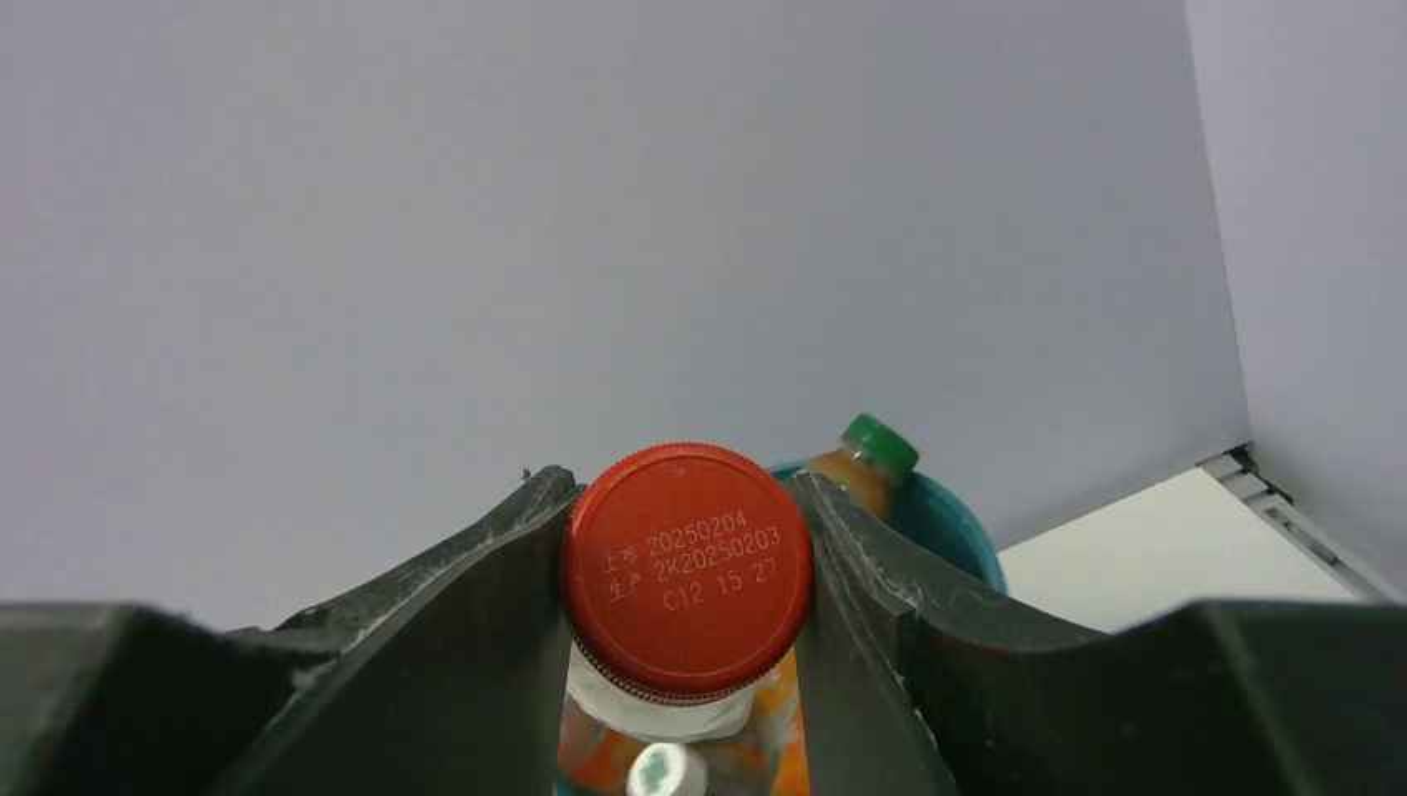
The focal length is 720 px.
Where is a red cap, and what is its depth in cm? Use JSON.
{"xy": [686, 548], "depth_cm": 10.7}
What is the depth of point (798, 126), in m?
0.483
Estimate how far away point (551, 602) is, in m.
0.112
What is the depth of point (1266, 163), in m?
0.458
